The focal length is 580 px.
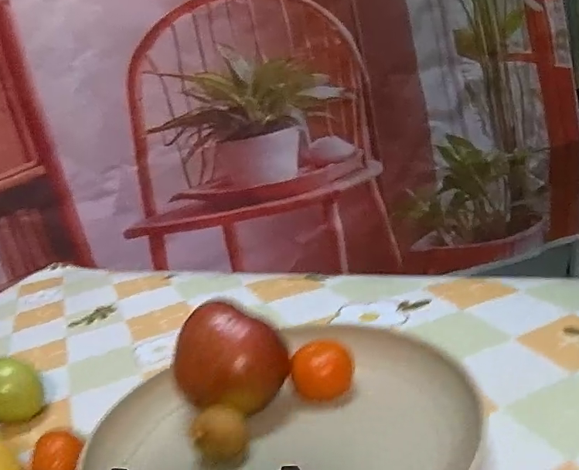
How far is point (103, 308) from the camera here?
20.43 inches

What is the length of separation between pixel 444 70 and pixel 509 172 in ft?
0.82

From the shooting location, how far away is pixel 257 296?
48.2 centimetres

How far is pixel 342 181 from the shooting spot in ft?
3.35

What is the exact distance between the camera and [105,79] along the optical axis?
2.801 ft

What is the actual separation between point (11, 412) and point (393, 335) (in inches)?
9.70

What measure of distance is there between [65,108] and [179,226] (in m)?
0.27

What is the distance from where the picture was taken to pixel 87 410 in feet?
1.14

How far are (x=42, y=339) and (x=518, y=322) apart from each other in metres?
0.40

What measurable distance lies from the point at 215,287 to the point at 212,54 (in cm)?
51.1

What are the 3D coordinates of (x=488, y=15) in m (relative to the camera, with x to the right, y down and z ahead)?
(0.395, -0.439, 1.032)

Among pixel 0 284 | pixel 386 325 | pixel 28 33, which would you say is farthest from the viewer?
pixel 0 284

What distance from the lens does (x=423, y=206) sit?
1.08 metres

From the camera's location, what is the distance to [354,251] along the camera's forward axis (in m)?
1.06

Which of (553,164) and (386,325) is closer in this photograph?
(386,325)

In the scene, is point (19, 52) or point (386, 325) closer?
point (386, 325)

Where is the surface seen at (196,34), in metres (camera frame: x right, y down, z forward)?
(-0.137, -0.326, 0.883)

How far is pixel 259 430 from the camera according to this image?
292mm

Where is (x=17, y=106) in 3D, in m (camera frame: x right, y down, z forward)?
(-0.409, -0.215, 0.813)

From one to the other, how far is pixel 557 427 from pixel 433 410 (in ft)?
0.22

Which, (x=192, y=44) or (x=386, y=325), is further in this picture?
(x=192, y=44)

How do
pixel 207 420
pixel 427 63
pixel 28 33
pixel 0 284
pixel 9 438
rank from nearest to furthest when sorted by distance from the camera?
pixel 207 420 < pixel 9 438 < pixel 28 33 < pixel 0 284 < pixel 427 63

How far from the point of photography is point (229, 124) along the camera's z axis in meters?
0.94
